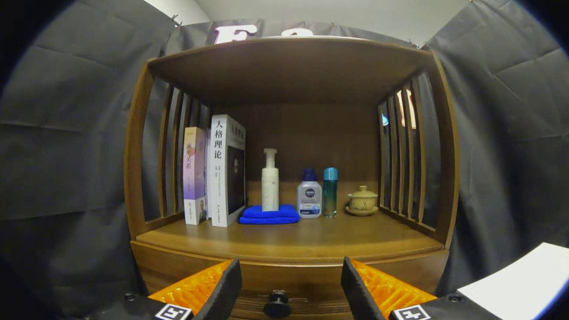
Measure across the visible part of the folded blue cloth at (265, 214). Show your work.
Physical size ≈ 12.6 cm
Edge pixels: (241, 216), (298, 213)
Size in the image = √((298 − 241)² + (216 − 213)²) = 57 px
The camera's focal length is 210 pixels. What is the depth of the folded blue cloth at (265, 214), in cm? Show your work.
Depth = focal length × physical size ÷ size in the image = 210 × 12.6 ÷ 57 = 46.4 cm
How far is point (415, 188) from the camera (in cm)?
40.9
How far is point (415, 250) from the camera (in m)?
0.272
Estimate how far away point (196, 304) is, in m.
0.077
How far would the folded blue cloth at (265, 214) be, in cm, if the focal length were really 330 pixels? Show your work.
Depth = focal length × physical size ÷ size in the image = 330 × 12.6 ÷ 57 = 72.9 cm
